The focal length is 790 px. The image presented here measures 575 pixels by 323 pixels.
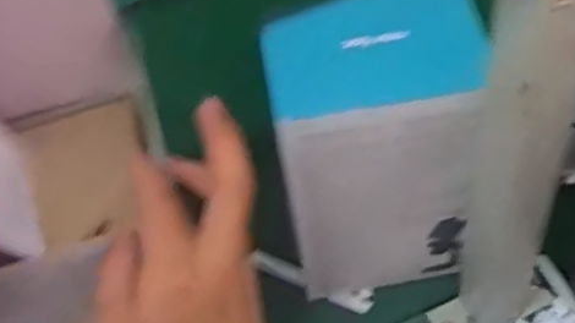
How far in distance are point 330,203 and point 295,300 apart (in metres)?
0.161

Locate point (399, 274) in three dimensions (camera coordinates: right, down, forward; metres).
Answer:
(0.096, 0.097, 0.676)

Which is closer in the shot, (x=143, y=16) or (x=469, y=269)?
(x=469, y=269)

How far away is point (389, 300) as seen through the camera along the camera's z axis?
2.223 ft

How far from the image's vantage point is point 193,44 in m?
0.862

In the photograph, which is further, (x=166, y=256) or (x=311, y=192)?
(x=311, y=192)

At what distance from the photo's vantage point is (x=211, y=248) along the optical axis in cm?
41.6

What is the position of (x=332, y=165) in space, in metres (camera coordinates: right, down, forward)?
(0.030, 0.003, 0.525)

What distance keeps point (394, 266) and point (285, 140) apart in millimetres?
208

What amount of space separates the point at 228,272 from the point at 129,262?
0.177 feet

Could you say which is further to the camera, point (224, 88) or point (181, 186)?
point (224, 88)

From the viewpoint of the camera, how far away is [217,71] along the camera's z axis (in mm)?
854

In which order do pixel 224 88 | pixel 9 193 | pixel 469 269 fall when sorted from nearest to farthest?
1. pixel 9 193
2. pixel 469 269
3. pixel 224 88

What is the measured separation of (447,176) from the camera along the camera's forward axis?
1.780 ft

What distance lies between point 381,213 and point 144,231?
0.709 feet

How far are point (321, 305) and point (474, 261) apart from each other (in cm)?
14.1

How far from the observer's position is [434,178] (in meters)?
0.544

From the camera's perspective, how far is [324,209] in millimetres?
565

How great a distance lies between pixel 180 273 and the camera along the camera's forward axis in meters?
0.408

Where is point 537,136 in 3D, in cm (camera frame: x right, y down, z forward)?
(13.9, -1.4, 43.2)

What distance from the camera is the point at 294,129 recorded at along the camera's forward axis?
502mm

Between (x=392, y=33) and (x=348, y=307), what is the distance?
10.06 inches

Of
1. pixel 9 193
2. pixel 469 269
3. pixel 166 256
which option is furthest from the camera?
pixel 469 269
